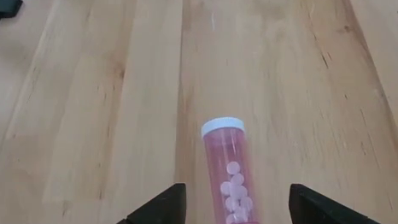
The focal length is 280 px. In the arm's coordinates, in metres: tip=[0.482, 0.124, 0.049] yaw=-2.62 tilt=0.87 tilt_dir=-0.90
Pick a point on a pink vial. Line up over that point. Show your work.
Pink vial: at (231, 187)
Where the gripper would land: (251, 221)
Offset right in the picture ≈ -0.010 m
Offset up in the picture ≈ 0.020 m
Picture right, in the arm's axes = (cos(yaw), sin(yaw)) = (cos(-2.62), sin(-2.62)) = (-0.867, -0.498)
Picture up, in the arm's axes = (-sin(yaw), cos(yaw)) = (0.498, -0.867)
Move = offset right · picture right + offset up · picture up = -0.010 · (-0.867, -0.498) + 0.020 · (0.498, -0.867) = (0.019, -0.012) m
New position = tip + move = (0.482, 0.124) + (0.019, -0.012) = (0.501, 0.112) m
Length of the move = √(0.019² + (-0.012)²) = 0.022 m
Lined up before the move (within 0.02 m)? 0.022 ≥ 0.02, so no
